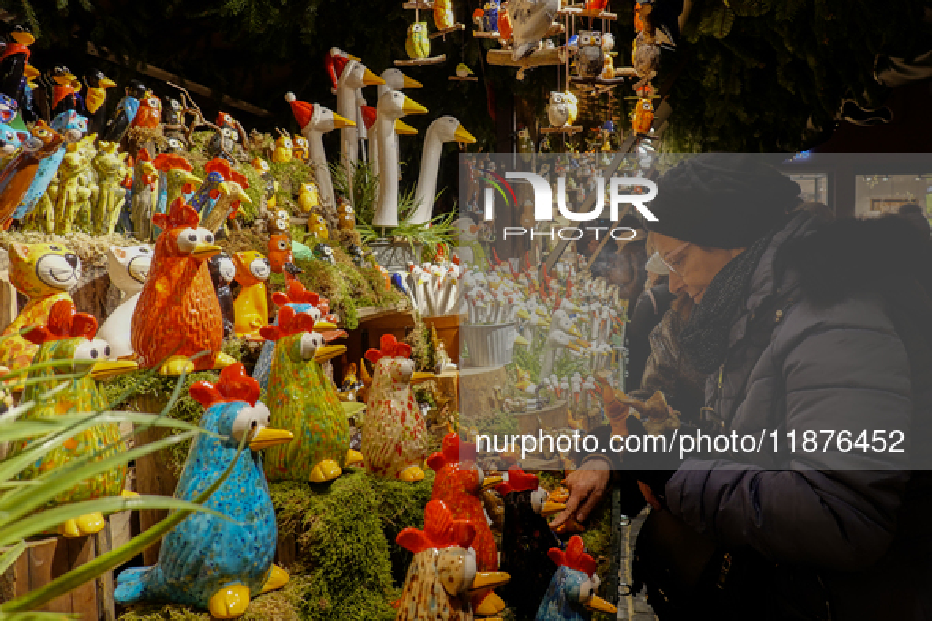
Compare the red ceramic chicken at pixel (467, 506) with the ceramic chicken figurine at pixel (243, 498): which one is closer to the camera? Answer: the ceramic chicken figurine
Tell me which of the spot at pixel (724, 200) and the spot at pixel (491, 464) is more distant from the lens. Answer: the spot at pixel (491, 464)
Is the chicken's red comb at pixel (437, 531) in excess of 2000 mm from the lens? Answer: no
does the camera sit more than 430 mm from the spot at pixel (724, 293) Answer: yes
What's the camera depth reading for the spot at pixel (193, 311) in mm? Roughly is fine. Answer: approx. 1117 mm
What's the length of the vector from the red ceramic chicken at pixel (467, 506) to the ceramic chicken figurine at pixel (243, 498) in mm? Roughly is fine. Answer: approx. 276 mm
